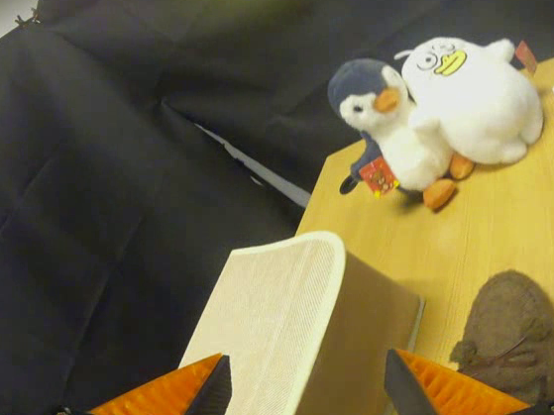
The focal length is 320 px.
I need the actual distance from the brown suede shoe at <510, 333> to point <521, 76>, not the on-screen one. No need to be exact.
0.34 m
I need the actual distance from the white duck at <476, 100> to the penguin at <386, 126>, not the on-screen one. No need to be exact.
0.12 m
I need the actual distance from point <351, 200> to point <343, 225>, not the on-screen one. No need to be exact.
0.07 m
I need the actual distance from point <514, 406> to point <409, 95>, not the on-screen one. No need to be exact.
0.39 m
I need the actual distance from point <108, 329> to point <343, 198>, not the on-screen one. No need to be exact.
0.75 m
